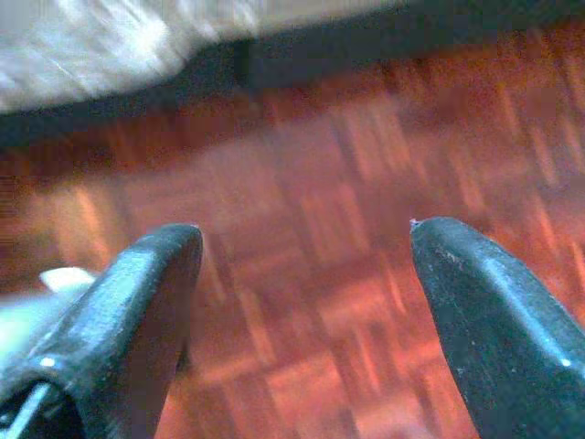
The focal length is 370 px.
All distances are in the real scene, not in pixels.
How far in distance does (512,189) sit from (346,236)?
1.290 feet

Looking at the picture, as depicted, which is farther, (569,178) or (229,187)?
(569,178)

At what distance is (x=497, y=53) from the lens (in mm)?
816

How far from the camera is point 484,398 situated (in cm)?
6.9

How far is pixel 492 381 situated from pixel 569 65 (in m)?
1.03

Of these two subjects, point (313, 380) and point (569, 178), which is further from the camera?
point (569, 178)

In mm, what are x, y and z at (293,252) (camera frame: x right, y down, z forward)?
(-1, 70, 666)

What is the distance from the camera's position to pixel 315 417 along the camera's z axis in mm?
669

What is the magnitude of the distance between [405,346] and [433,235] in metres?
0.69

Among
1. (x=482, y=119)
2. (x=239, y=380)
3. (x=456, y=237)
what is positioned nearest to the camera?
(x=456, y=237)

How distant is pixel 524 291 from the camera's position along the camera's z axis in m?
0.06

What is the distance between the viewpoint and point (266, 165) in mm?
663

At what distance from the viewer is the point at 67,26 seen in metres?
0.29

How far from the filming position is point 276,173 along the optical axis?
2.183 ft

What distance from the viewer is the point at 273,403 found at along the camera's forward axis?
65.3 cm

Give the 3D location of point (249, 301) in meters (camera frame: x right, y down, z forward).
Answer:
(-0.078, 0.153, 0.647)

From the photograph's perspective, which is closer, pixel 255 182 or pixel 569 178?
pixel 255 182

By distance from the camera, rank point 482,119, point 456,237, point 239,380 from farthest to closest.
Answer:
point 482,119
point 239,380
point 456,237

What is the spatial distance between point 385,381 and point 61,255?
0.61 m

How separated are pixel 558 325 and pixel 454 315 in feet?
0.07

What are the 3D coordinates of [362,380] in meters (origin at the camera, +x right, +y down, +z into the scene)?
(0.126, 0.310, 0.690)

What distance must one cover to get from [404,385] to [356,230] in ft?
1.03

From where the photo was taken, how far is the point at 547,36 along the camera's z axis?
2.716 ft
